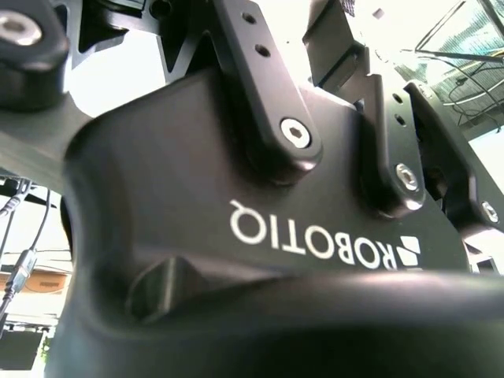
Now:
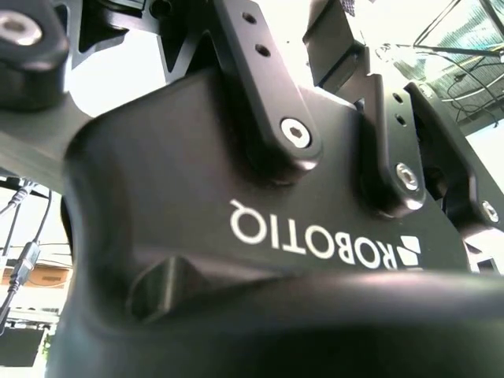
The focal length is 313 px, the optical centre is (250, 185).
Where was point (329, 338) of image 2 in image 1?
on the gripper
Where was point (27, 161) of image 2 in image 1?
on the gripper
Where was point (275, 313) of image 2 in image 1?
on the gripper
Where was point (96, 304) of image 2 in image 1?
on the gripper
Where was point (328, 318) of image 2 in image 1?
on the gripper
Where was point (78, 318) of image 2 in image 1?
on the gripper
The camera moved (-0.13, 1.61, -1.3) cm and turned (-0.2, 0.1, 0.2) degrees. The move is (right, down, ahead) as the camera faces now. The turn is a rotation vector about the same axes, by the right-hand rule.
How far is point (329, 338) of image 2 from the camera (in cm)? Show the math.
In image 1: it moves with the camera, so can't triangulate
Estimated depth ≈ 5.2 cm
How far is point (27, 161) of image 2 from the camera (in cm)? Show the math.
In image 1: it moves with the camera, so can't triangulate
Estimated depth ≈ 7.6 cm
